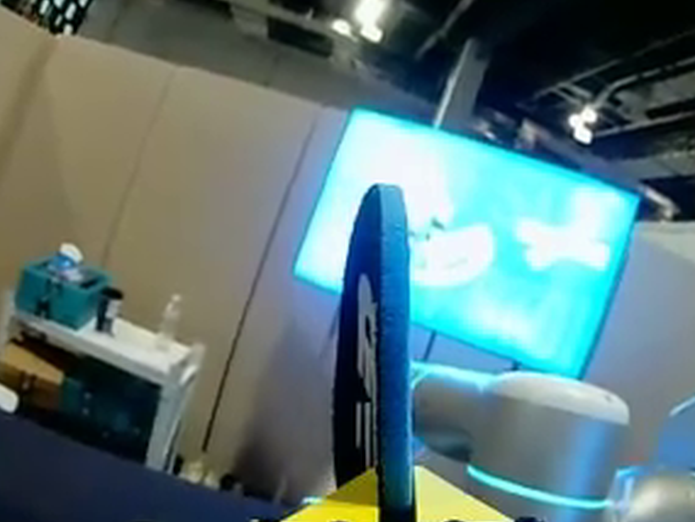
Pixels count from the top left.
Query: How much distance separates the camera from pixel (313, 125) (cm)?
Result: 229.2 centimeters.
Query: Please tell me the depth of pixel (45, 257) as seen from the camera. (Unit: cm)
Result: 234.3 centimeters.
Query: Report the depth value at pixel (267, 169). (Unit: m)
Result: 2.307 meters.
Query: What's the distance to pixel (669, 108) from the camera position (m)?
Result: 5.711 meters.
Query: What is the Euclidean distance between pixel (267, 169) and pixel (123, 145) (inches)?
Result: 30.2 inches.
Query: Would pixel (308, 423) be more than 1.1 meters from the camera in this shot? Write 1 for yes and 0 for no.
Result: 1
